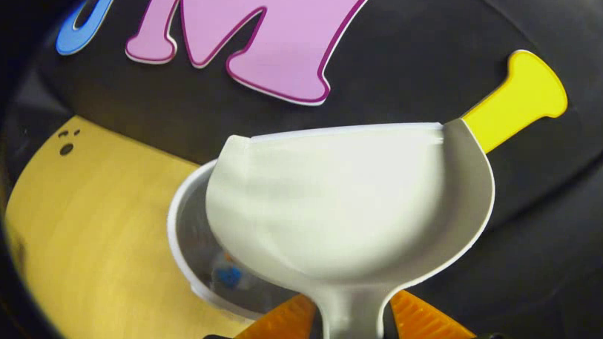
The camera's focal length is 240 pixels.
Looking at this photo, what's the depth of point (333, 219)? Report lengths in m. About 0.165 meters.
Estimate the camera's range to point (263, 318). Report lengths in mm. It's 95 millimeters away.
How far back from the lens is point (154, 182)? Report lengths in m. It's about 0.313 meters away.
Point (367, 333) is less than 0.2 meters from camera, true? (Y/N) Y
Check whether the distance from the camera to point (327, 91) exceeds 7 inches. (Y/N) Y
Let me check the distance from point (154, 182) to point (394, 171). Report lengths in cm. The distance is about 33.3 centimeters.
